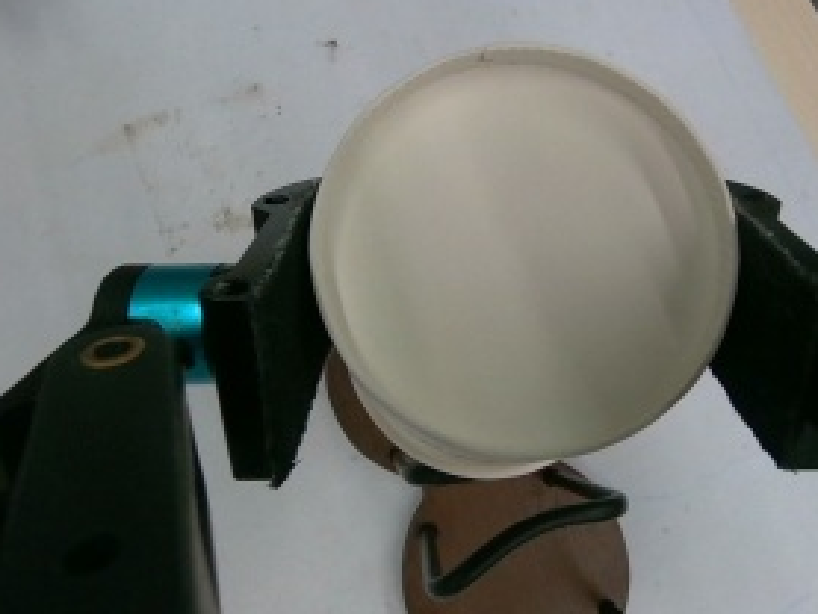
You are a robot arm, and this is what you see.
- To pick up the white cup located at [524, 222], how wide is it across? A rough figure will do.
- 6 centimeters, roughly.
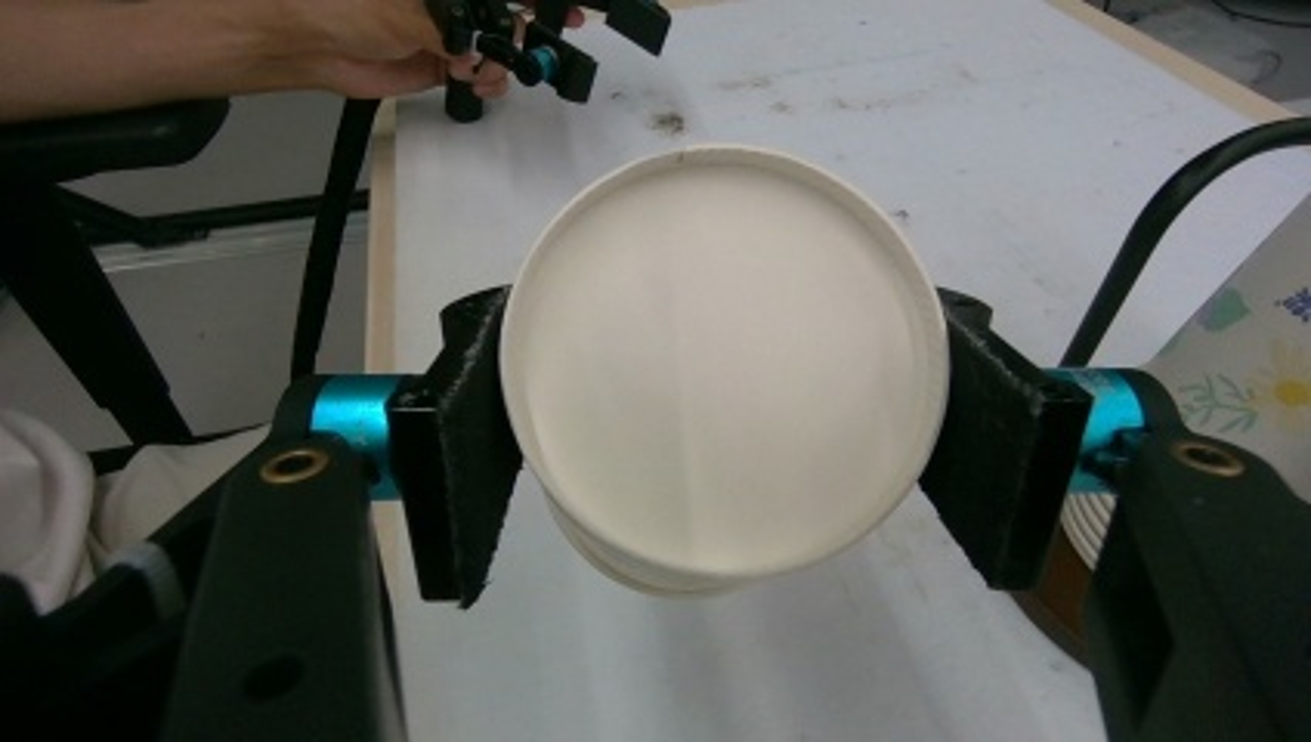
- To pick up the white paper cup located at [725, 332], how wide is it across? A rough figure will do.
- 6 centimeters, roughly.
